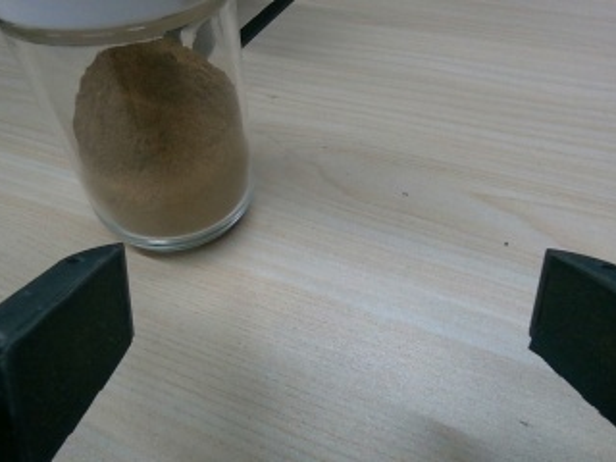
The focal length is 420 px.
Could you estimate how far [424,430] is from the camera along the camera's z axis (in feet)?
0.452

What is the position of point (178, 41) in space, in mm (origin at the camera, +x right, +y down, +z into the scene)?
(-41, -60, 130)

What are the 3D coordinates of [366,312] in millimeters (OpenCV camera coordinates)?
(23, 32, 167)

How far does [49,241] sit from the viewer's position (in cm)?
19.1

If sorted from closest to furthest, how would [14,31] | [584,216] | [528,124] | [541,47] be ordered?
[14,31], [584,216], [528,124], [541,47]

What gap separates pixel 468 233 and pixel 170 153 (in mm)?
135

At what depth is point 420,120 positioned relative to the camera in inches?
10.11

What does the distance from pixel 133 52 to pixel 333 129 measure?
5.61 inches

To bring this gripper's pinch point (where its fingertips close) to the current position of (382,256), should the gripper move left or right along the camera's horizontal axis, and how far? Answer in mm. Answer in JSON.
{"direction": "right", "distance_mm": 28}

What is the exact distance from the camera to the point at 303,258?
7.29 inches

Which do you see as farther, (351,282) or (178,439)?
(351,282)

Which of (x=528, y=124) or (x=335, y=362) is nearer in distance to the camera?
(x=335, y=362)

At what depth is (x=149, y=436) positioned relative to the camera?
0.135m

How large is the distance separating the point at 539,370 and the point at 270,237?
0.118m

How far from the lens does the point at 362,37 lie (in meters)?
0.336

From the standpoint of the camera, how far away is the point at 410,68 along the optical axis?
0.989ft

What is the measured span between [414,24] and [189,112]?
10.93 inches

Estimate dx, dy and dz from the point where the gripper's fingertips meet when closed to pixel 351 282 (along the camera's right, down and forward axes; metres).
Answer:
(0.014, 0.015, 0.064)

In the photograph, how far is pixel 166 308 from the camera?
0.168 meters

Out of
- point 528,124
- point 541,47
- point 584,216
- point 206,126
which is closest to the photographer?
point 206,126

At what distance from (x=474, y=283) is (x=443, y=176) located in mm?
69

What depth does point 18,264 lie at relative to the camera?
0.182 meters

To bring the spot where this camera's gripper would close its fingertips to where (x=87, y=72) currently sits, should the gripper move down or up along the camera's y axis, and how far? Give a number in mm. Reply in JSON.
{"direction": "up", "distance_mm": 56}

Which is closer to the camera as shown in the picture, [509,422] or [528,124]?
[509,422]

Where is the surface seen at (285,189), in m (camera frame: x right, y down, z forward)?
(-0.011, -0.021, 0.215)

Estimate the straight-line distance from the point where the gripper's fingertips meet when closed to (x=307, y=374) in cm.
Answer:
5.9

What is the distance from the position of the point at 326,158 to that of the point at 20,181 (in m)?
0.167
